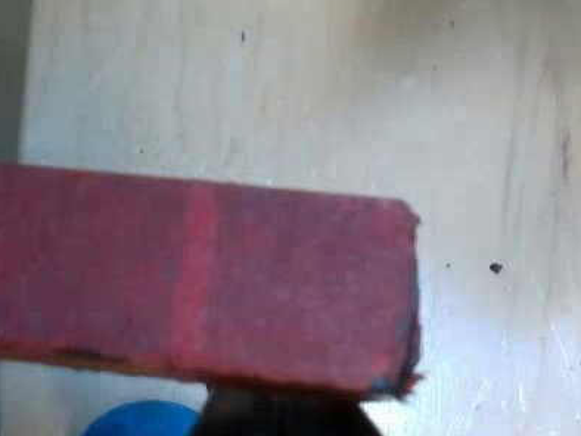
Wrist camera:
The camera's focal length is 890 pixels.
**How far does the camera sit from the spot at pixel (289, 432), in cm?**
approx. 9.4 centimeters

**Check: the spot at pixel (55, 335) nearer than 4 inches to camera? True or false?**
true

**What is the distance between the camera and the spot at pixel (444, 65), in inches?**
approx. 12.3 inches

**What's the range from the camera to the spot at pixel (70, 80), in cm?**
approx. 30.2 centimeters

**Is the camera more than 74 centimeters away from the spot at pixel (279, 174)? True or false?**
false

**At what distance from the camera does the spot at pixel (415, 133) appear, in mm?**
approx. 306 millimeters

